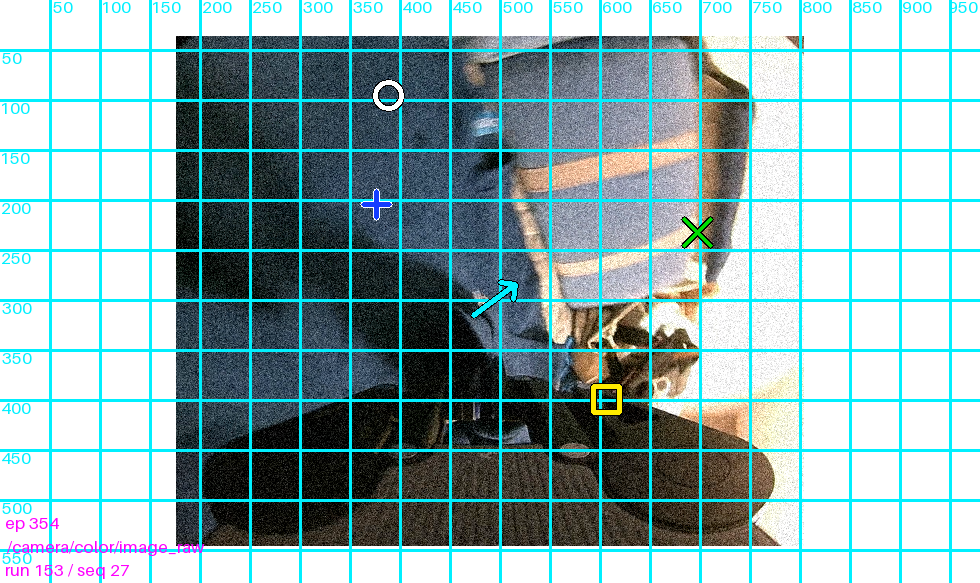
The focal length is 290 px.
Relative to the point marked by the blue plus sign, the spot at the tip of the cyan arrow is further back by 236 mm.
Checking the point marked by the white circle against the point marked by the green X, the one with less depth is the point marked by the white circle.
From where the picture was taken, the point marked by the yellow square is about 86 mm away.
